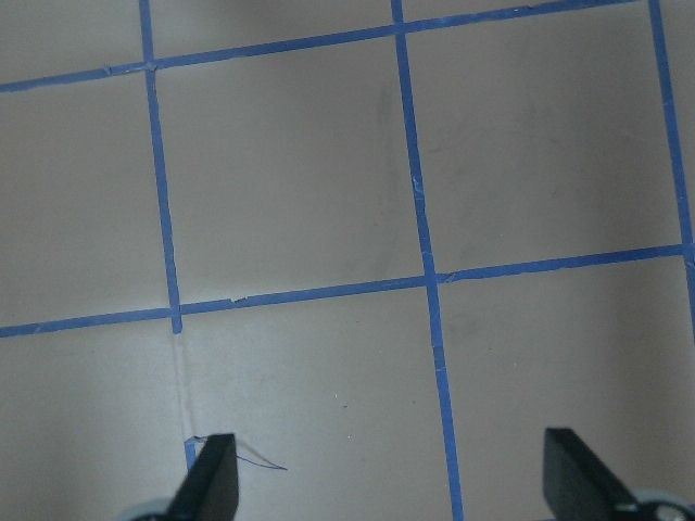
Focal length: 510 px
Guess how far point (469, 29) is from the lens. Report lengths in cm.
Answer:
47.3 centimetres.
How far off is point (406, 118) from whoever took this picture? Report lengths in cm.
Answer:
47.6 centimetres.
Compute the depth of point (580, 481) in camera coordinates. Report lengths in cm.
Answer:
12.2 centimetres.
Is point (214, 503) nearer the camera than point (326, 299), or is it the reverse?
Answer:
Point (214, 503).
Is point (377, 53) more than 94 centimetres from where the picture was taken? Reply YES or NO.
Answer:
NO.
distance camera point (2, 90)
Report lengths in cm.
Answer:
49.5 centimetres.
